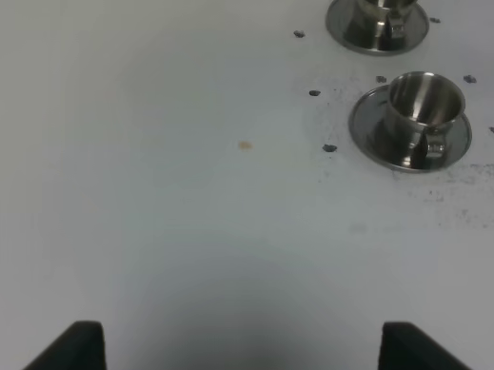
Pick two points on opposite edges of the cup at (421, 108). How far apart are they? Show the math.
Physical size ≈ 6.3 cm
Edge pixels: (404, 147), (437, 74)
Apparent size = √((437 - 404)² + (147 - 74)²) = 80 px
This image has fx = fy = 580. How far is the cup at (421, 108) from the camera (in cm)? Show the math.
Distance = focal length × physical size / apparent size = 580 × 6.3 / 80 = 45.7 cm
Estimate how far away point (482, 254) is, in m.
0.41
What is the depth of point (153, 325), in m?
0.38
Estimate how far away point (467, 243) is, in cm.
41.9
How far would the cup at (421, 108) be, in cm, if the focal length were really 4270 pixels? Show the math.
Distance = focal length × physical size / apparent size = 4270 × 6.3 / 80 = 336.3 cm
